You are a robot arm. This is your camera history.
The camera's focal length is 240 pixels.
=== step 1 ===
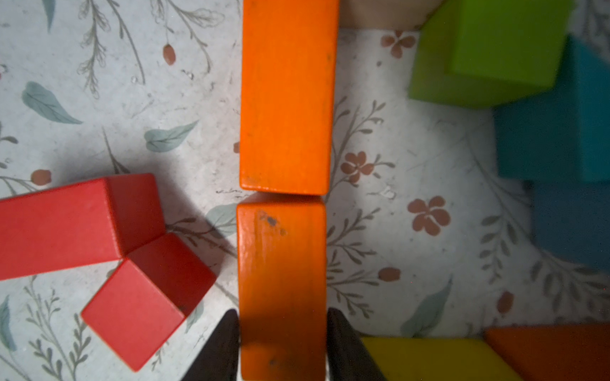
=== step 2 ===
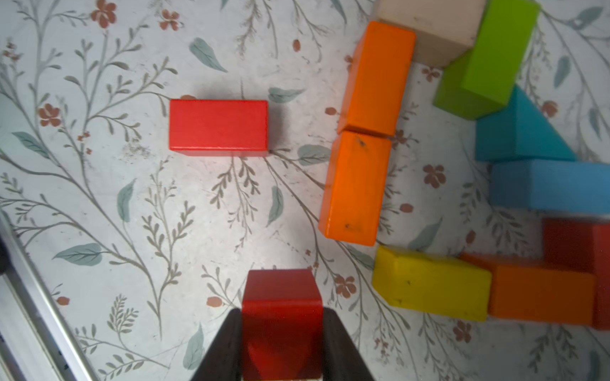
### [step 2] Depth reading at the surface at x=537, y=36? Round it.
approximately 0.19m

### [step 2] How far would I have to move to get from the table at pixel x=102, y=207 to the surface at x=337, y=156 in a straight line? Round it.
approximately 0.16m

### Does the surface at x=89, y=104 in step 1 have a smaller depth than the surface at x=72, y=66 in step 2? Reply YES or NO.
YES

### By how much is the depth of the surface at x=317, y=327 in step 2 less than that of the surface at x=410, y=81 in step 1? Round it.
0.02m

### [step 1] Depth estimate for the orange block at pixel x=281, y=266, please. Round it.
approximately 0.08m

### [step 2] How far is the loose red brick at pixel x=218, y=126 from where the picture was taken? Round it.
approximately 0.13m

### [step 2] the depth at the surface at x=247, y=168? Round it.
approximately 0.16m

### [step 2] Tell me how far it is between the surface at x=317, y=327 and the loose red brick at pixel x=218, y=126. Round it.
approximately 0.11m

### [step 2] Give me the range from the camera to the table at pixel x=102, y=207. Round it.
approximately 0.15m

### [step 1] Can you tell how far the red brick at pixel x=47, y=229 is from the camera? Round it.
approximately 0.08m

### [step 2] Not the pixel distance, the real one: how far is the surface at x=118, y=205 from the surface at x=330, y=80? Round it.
approximately 0.17m

